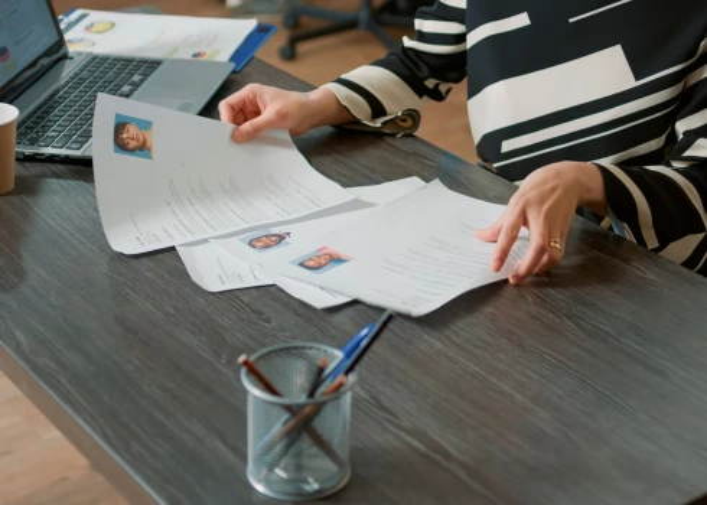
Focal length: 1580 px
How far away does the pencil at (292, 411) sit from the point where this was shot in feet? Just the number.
4.2
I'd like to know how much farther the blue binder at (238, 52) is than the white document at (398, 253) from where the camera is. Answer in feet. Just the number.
1.7
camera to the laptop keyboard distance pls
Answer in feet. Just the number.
6.4
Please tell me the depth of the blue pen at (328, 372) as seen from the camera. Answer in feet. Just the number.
4.4
